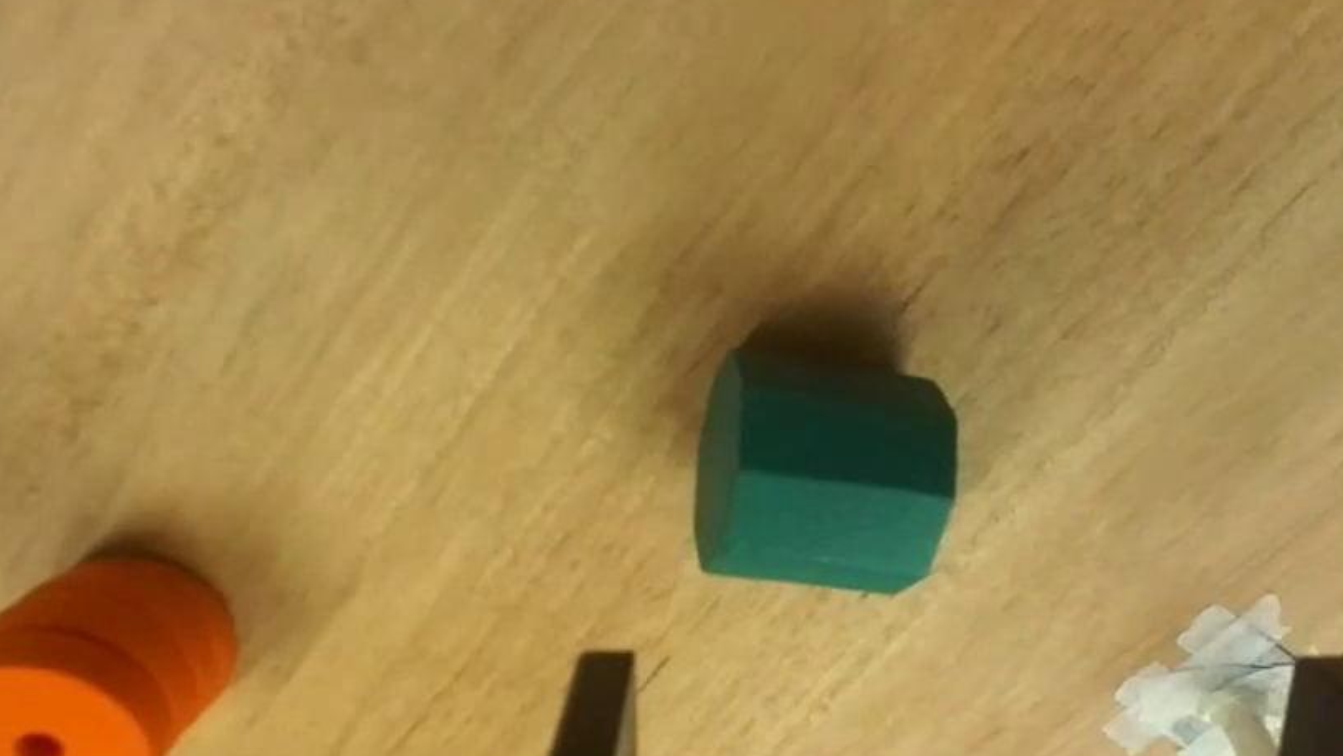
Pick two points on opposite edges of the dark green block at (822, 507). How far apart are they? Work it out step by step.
Actual size ~ 3.8 cm
Opposite edges: (813, 585), (839, 368)
Size in the image = sqrt((839 - 813)**2 + (585 - 368)**2) = 219 px
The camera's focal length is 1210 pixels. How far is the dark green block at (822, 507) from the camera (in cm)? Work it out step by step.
Distance from the camera = focal length * actual size / size in the image = 1210 * 3.8 / 219 = 21.0 cm
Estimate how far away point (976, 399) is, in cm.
23.4
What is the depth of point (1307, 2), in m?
0.20
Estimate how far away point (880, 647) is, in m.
0.26
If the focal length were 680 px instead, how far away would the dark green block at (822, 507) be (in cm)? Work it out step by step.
Distance from the camera = focal length * actual size / size in the image = 680 * 3.8 / 219 = 11.8 cm
